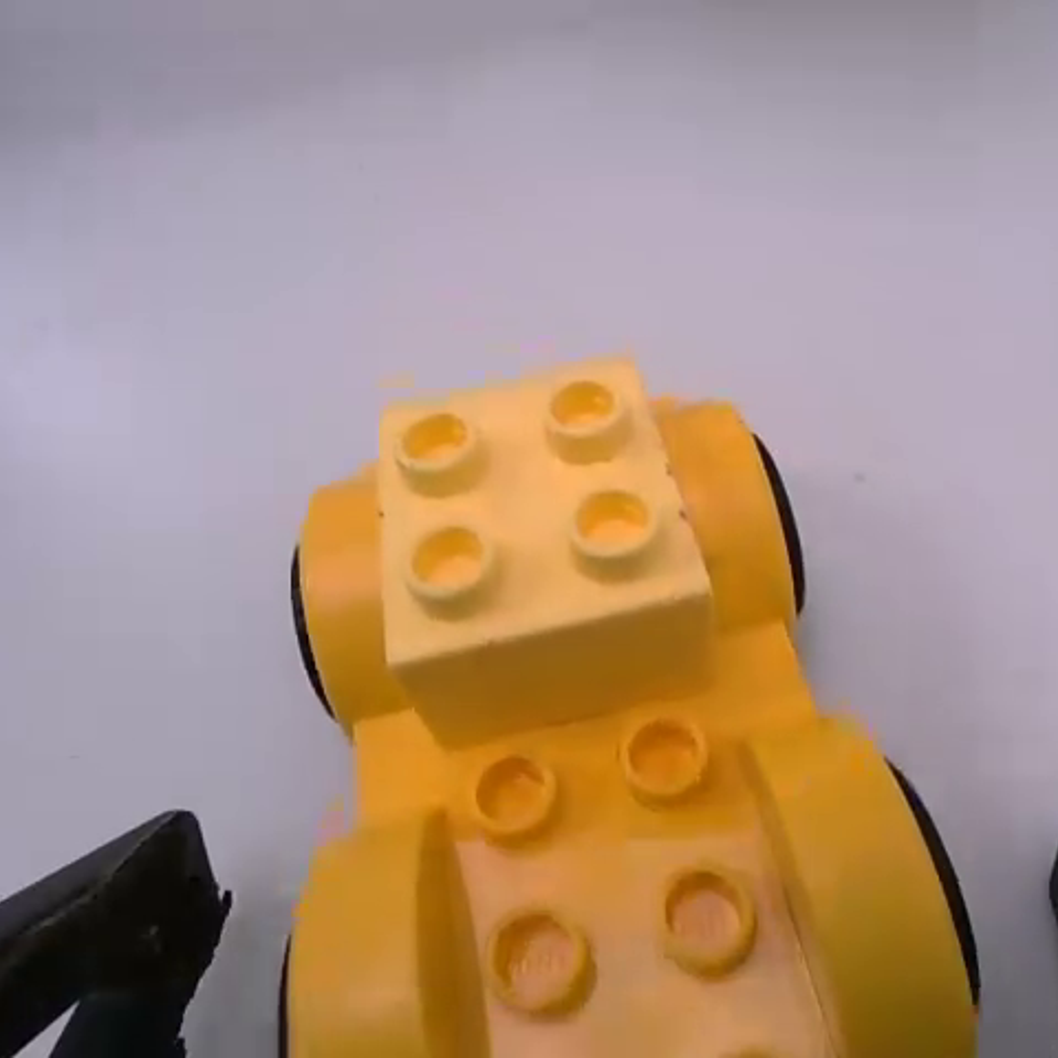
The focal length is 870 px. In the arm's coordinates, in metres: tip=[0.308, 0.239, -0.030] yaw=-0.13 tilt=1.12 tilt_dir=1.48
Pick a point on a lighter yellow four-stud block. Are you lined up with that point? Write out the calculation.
Lighter yellow four-stud block: at (549, 532)
Going straight down, the gripper lands at: (635, 856)
Offset right in the picture ≈ -0.005 m
Offset up in the picture ≈ 0.024 m
Picture right, in the arm's axes = (cos(yaw), sin(yaw)) = (cos(-0.13), sin(-0.13)) = (0.992, -0.130)
Picture up, in the arm's axes = (-sin(yaw), cos(yaw)) = (0.130, 0.992)
Move = offset right × picture right + offset up × picture up = -0.005 × (0.992, -0.130) + 0.024 × (0.130, 0.992) = (-0.002, 0.024) m
New position = tip + move = (0.308, 0.239) + (-0.002, 0.024) = (0.306, 0.263) m
Length of the move = √((-0.002)² + 0.024²) = 0.024 m
Lined up (within 0.02 m)? 0.024 ≥ 0.02, so no
